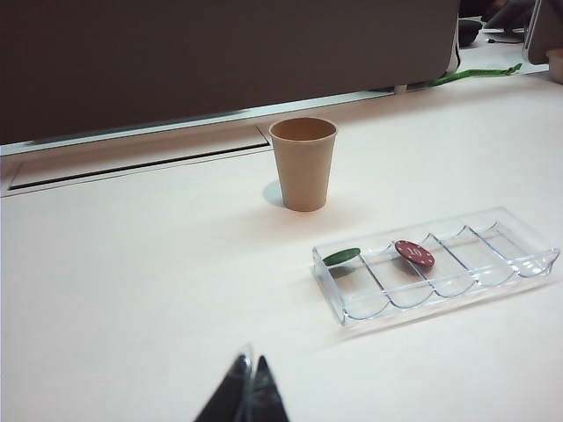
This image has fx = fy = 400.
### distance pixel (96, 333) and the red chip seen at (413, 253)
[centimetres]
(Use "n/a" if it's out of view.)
Around 28.3cm.

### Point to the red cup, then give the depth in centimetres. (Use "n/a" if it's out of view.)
n/a

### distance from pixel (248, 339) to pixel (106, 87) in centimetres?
50.3cm

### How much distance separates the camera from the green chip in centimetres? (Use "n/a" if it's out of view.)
It's 35.8cm away.

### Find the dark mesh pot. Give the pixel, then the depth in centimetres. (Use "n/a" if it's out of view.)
n/a

